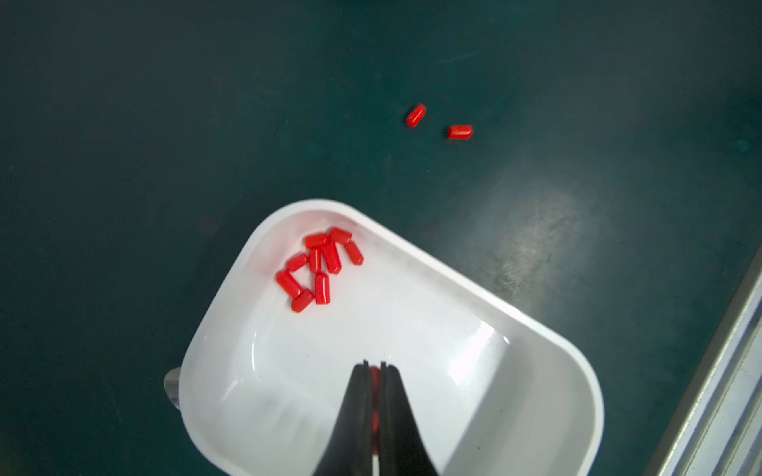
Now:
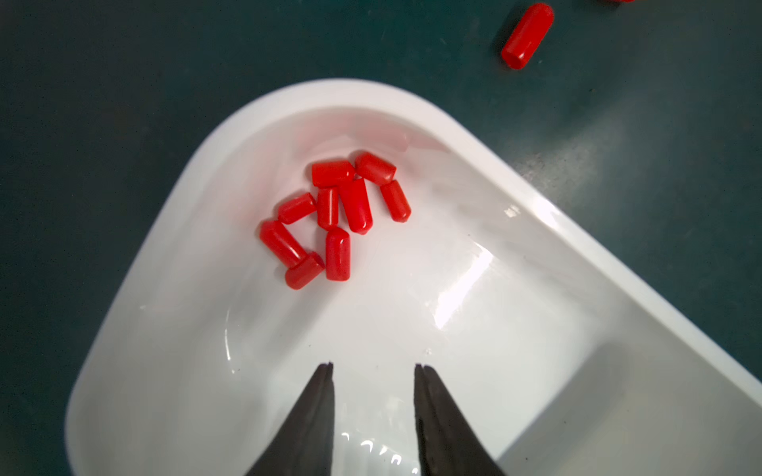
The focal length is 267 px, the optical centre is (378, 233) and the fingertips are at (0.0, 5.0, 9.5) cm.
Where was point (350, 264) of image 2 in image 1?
[330, 293]
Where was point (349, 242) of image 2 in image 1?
[328, 280]
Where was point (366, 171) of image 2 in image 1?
[335, 238]
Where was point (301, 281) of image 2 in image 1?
[301, 306]
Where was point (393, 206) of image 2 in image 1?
[352, 256]
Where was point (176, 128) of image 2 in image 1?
[233, 224]
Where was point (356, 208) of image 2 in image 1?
[331, 259]
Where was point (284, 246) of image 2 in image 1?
[290, 285]
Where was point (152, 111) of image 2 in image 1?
[221, 217]
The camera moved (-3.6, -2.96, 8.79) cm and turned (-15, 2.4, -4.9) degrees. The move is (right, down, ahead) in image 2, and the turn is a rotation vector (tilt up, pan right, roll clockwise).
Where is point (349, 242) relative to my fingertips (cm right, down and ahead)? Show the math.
In image 1: (328, 280)
Lens distortion: small, but non-square pixels can throw off triangulation
Depth by eye ≈ 13.0 cm
Right of the camera = (x - centre x) · depth / focal length = (349 - 378) · 13.0 / 267 = -1.4 cm
Down from the camera = (y - centre y) · depth / focal length = (242 - 233) · 13.0 / 267 = 0.4 cm
From the fingertips = (right, down, depth) - fingertips = (-1.4, 0.4, 13.0) - (0.0, 5.0, 9.5) = (-1.4, -4.6, 3.5) cm
Is that point where the fingertips would close? no
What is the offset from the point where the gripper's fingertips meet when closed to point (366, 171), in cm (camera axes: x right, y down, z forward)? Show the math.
In image 1: (335, 238)
Lens distortion: small
Without the rotation = (335, 238) rotated by (15, -2.4, 4.9) degrees = (325, 162)
Shift in x = 325 - 366 = -41 px
Pixels from centre = 325 - 378 = -53 px
Depth = (focal length · move right - pixels from centre · move ahead) / shift = (267 · (-3.6) - (-53) · 8.79) / (-41) = (-961.2 - (-465.87)) / (-41) = -495.33 / (-41) = 12.1 cm
Right of the camera ≈ -0.5 cm
Down from the camera ≈ -2.6 cm
From the fingertips = (right, down, depth) - fingertips = (-0.5, -2.6, 12.1) - (0.0, 5.0, 9.5) = (-0.5, -7.6, 2.6) cm
Is that point where the fingertips would close? no
